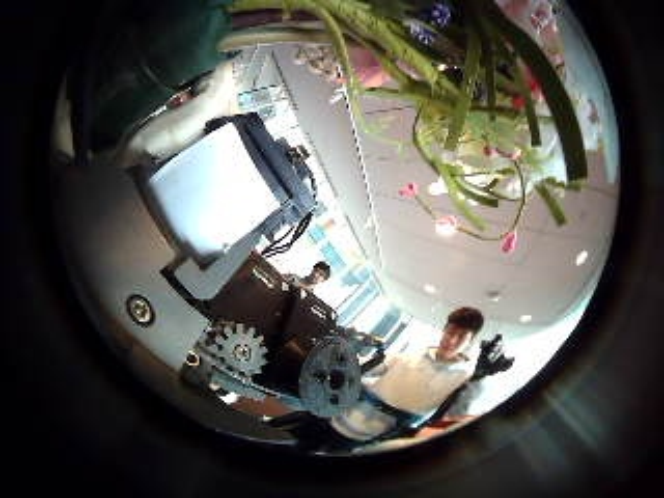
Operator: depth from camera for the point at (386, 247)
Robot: About 2.73 metres
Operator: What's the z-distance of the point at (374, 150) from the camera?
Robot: About 2.00 metres
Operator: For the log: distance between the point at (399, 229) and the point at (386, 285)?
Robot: About 2.58 metres
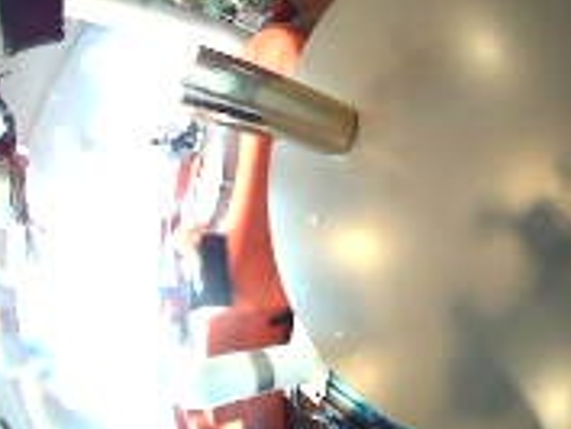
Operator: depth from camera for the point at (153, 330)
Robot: About 4.42 metres
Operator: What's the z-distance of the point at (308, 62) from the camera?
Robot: About 0.54 metres
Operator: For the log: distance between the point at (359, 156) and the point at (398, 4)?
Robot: About 0.30 metres
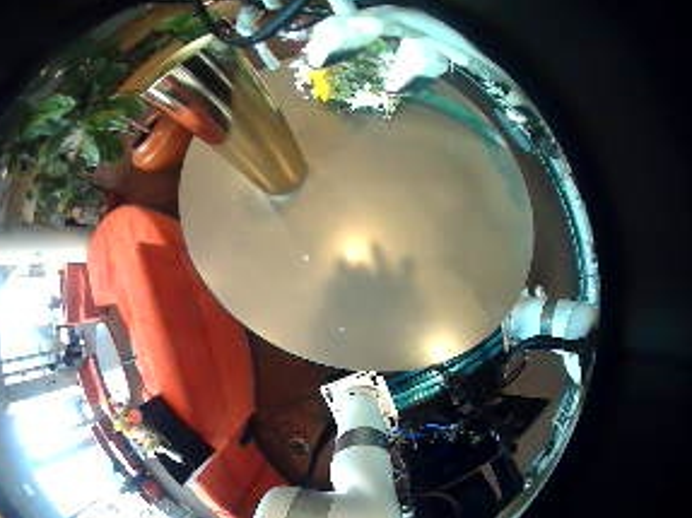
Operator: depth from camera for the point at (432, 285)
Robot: About 0.31 metres
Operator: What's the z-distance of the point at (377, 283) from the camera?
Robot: About 0.31 metres
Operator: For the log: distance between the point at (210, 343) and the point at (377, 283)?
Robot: About 0.82 metres
